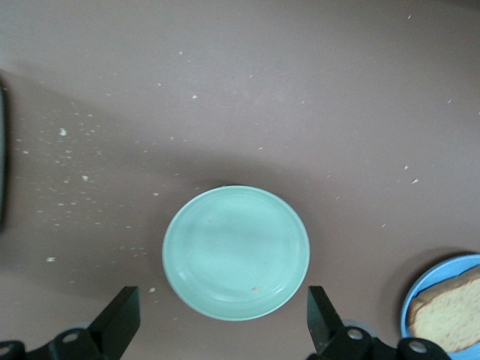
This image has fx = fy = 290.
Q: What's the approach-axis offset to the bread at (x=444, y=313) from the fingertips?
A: about 25 cm
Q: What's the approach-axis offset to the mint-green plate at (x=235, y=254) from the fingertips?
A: about 25 cm
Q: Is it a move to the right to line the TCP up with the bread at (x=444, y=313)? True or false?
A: true
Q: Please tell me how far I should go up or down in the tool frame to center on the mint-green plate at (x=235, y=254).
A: 6 cm down
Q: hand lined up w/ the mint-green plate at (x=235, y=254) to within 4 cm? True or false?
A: false
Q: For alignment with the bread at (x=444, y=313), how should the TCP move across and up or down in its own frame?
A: 31 cm right, then 15 cm down
